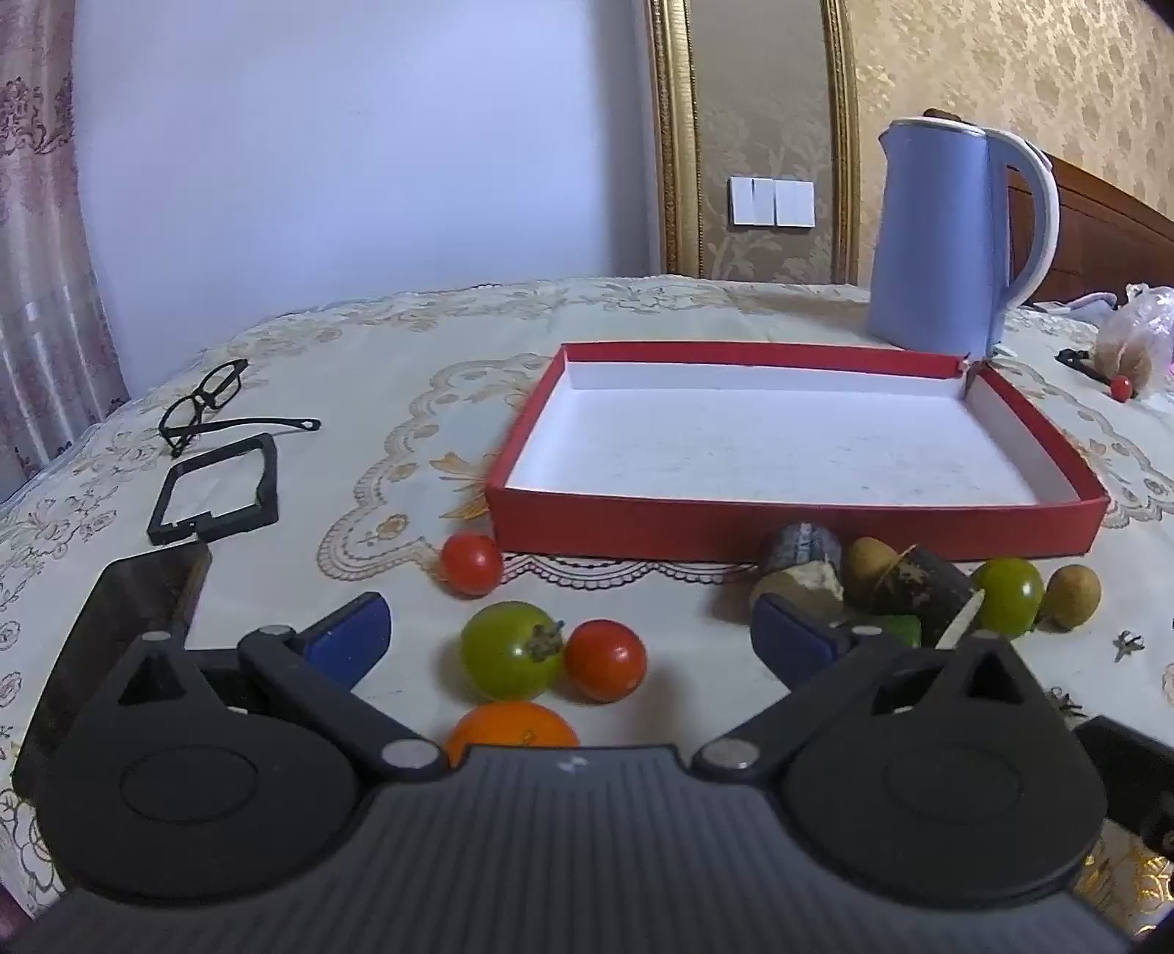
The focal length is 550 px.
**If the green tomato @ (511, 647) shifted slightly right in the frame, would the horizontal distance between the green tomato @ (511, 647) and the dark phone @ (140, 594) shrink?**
no

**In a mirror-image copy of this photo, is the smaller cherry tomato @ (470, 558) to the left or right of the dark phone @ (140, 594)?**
left

